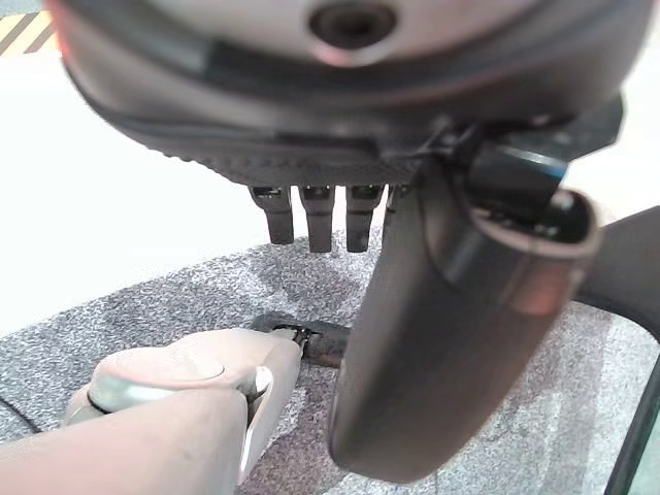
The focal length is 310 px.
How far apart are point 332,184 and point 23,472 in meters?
0.12

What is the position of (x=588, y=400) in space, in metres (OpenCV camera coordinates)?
(0.450, 0.262, 0.575)

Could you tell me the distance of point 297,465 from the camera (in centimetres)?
48.1

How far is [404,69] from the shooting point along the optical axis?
1.84 inches

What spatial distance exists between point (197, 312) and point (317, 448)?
280 millimetres

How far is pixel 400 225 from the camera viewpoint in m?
0.06

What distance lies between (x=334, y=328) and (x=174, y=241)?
28.0 cm

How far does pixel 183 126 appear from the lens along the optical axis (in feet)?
0.18

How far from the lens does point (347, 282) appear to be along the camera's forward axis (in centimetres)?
51.8

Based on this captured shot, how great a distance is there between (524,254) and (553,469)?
0.71 m

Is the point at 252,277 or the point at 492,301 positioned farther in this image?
the point at 252,277

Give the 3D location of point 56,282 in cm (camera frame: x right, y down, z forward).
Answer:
(-41.5, 3.4, 44.5)

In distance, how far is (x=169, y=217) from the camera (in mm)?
483

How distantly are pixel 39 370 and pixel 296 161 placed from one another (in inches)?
22.89

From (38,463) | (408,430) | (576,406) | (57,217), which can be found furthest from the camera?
(576,406)

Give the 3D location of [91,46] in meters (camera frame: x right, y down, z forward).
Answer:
(-0.037, -0.031, 0.045)

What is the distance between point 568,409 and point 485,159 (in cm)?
70.5

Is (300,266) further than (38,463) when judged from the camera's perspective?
Yes

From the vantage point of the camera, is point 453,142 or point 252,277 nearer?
point 453,142

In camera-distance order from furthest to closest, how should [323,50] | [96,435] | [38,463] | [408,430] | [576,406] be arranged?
[576,406]
[96,435]
[38,463]
[408,430]
[323,50]

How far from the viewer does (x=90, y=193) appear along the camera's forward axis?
1.531ft

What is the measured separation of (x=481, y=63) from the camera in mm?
45

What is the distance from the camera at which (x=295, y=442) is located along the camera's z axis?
0.48 meters
